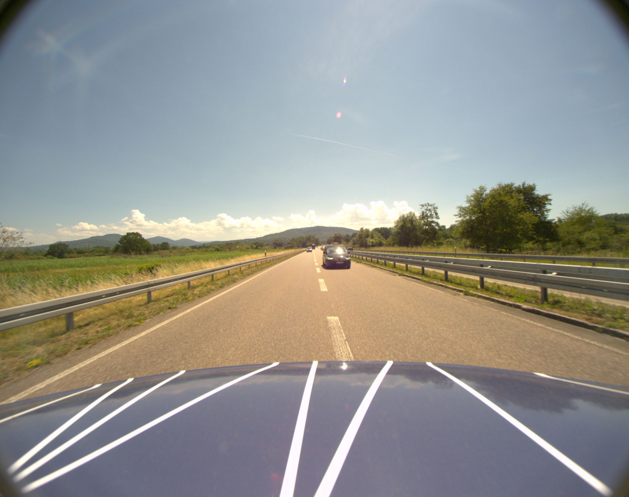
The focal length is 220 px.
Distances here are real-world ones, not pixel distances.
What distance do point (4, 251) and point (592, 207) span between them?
8230 centimetres

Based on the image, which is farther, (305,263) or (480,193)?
(480,193)

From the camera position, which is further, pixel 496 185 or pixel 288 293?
pixel 496 185

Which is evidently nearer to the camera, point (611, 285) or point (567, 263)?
point (611, 285)

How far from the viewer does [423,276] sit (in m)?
11.2

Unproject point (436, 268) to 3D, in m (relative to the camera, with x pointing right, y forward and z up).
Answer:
(5.29, 9.68, -0.76)

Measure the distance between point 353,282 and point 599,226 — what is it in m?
65.3

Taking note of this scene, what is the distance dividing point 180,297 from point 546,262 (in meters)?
24.1

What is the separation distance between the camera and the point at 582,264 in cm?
1460

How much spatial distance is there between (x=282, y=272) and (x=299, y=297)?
25.9 ft

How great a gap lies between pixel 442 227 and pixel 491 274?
76.4 metres

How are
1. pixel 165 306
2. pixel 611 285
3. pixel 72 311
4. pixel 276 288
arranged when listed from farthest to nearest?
pixel 276 288 > pixel 165 306 > pixel 611 285 > pixel 72 311

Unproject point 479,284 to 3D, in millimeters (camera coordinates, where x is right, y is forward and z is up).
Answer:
(6336, 8542, -1274)

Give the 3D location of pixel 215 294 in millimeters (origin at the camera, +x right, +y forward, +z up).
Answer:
(-3719, 8194, -1628)

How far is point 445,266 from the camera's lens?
949 cm

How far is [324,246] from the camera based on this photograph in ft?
69.1

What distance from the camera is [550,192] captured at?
39.9m

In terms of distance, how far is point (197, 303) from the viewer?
274 inches

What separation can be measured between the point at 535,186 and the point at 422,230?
31.2m

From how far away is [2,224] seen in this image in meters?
12.8

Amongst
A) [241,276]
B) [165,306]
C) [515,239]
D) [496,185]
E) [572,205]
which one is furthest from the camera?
[572,205]

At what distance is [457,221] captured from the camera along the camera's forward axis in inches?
1290

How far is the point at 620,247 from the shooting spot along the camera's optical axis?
37768mm
